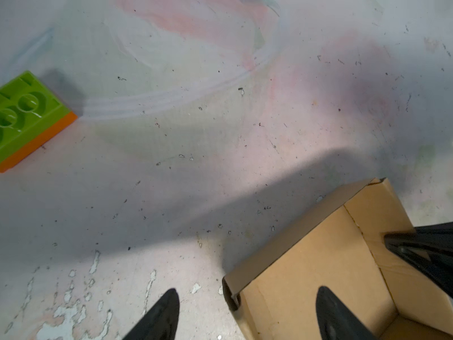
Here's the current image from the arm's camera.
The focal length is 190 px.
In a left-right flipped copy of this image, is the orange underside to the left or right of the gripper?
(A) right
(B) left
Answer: (A) right
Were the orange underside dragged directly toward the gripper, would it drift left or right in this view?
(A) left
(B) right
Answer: (B) right
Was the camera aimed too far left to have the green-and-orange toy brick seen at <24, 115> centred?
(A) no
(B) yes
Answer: (A) no
